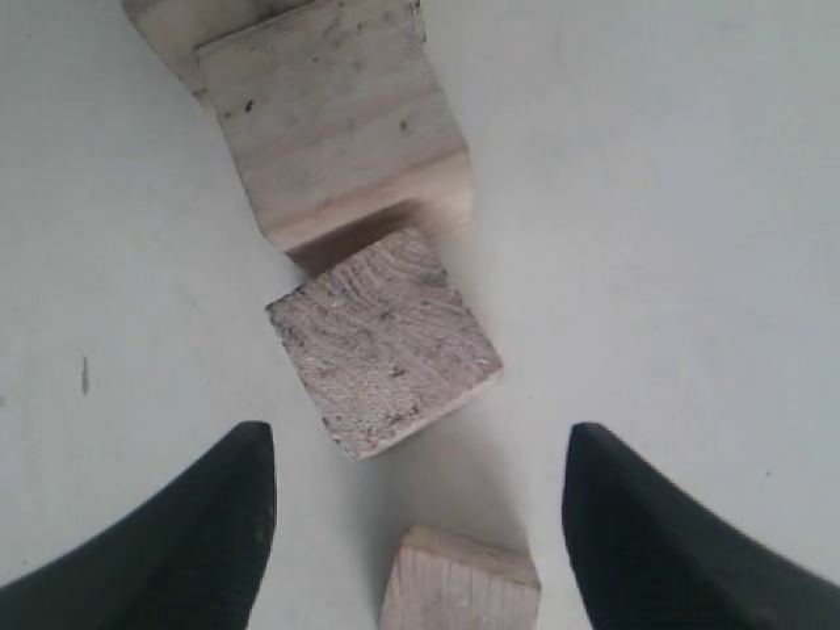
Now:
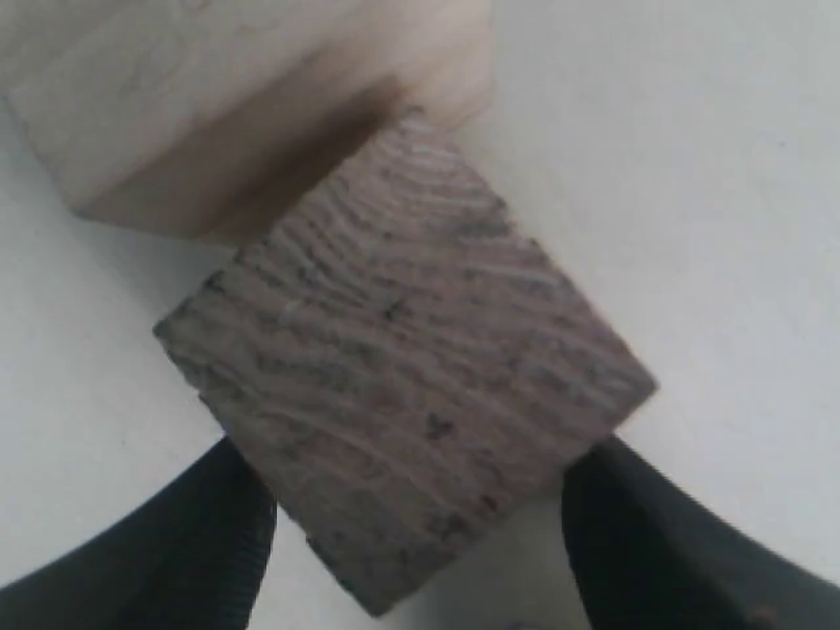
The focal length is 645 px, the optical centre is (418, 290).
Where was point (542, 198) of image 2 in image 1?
[489, 277]
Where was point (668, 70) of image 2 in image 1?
[569, 219]
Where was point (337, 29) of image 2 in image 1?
[396, 174]
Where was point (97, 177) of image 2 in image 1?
[277, 218]
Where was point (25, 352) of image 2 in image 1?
[163, 317]
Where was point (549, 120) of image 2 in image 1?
[499, 234]
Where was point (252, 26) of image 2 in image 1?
[360, 166]
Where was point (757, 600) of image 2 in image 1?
on the gripper
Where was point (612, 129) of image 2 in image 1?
[534, 245]
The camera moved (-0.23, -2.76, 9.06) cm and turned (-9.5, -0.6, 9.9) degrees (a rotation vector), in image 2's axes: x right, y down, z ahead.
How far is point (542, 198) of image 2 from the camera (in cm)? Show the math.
Match in image 1: (489, 277)
Lens distortion: small
Corrected for the turn = (489, 277) rotated by (9.5, 0.6, -9.9) degrees = (485, 156)
Parallax in x = 485 − 542 = -57 px
Pixels from centre = 485 − 418 = 67 px
Depth = (focal length × move right − pixels from centre × move ahead) / parallax = (645 × (-0.23) − 67 × 9.06) / (-57) = (-148.35 − 607.02) / (-57) = -755.37 / (-57) = 13.3 cm
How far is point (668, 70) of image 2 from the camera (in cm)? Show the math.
Match in image 1: (569, 219)
Lens distortion: small
Corrected for the turn = (569, 219) rotated by (9.5, 0.6, -9.9) degrees = (557, 81)
Parallax in x = 557 − 668 = -111 px
Pixels from centre = 557 − 418 = 139 px
Depth = (focal length × move right − pixels from centre × move ahead) / parallax = (645 × (-0.23) − 139 × 9.06) / (-111) = (-148.35 − 1259.34) / (-111) = -1407.69 / (-111) = 12.7 cm
